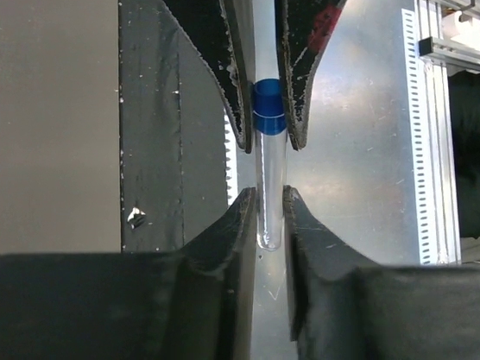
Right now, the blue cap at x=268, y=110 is 5.3 cm from the gripper tips.
